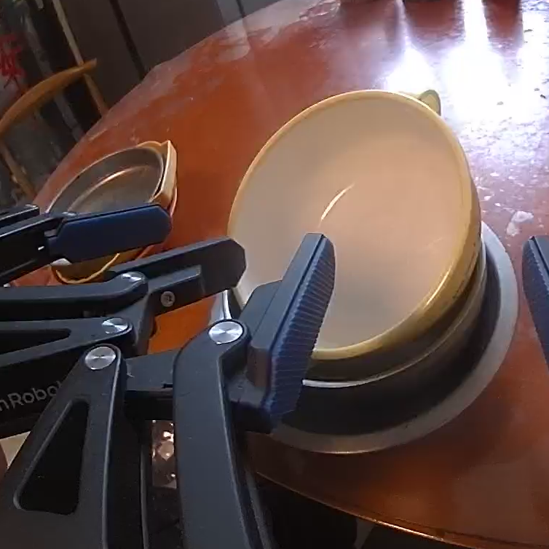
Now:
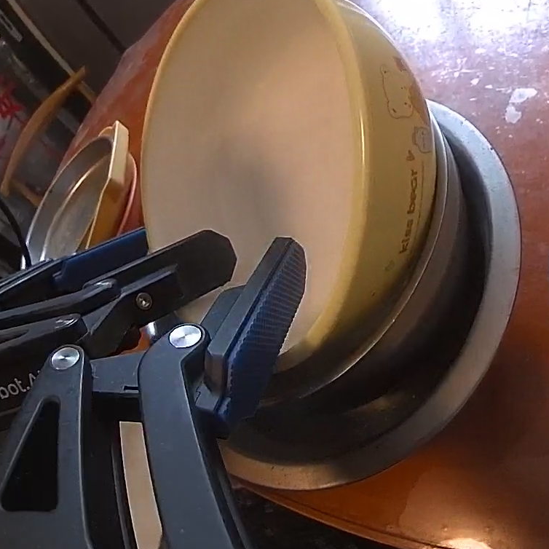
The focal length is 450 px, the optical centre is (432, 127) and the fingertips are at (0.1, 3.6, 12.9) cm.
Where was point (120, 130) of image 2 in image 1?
[171, 151]
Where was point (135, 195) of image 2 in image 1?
[175, 211]
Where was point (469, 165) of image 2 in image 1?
[491, 259]
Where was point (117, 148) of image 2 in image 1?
[169, 168]
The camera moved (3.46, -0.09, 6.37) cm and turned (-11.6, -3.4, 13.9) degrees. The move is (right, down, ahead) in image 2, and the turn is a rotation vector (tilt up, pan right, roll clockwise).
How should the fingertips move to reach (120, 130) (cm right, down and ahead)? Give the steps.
Same point in image 1: (171, 151)
Lens distortion: too large to triangulate
Depth ≈ 25.9 cm
Right of the camera ≈ -21.8 cm
Down from the camera ≈ 0.2 cm
Offset = (right, down, depth) − fingertips = (-21.8, 0.2, 25.9) − (0.1, 3.6, 12.9) = (-21.9, -3.4, 13.0) cm
Would closing now pinch that exact spot? no
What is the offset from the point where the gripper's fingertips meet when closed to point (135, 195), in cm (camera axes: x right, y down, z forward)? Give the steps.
Same point in image 1: (175, 211)
Lens distortion: too large to triangulate
Depth ≈ 24.7 cm
Right of the camera ≈ -19.6 cm
Down from the camera ≈ 4.5 cm
Offset = (right, down, depth) − fingertips = (-19.6, 4.5, 24.7) − (0.1, 3.6, 12.9) = (-19.7, 0.9, 11.8) cm
Would closing now pinch that exact spot? no
